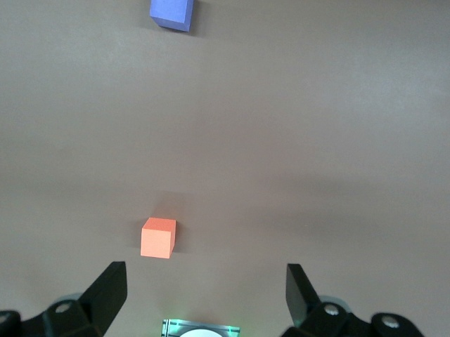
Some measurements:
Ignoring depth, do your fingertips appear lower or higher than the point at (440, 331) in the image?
Higher.
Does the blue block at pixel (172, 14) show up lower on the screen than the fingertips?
No.
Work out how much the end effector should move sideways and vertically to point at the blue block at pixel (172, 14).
7.7 cm left and 28.6 cm up.
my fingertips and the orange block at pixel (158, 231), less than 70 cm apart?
Yes.
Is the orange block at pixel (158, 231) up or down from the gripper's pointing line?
Down.
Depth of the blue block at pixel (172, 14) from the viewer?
About 45.4 cm.
